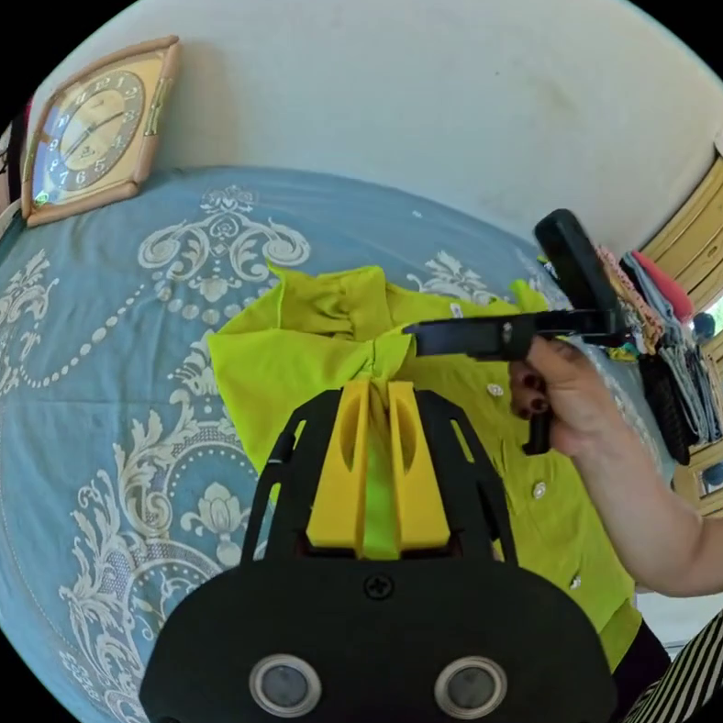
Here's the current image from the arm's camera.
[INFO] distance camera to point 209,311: 0.24 meters
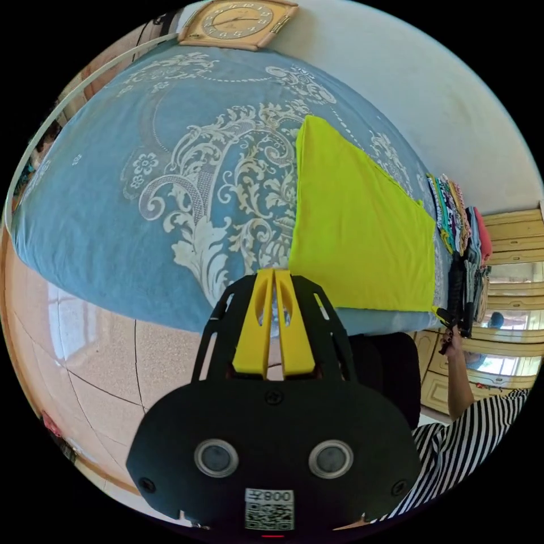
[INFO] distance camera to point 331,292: 0.22 meters
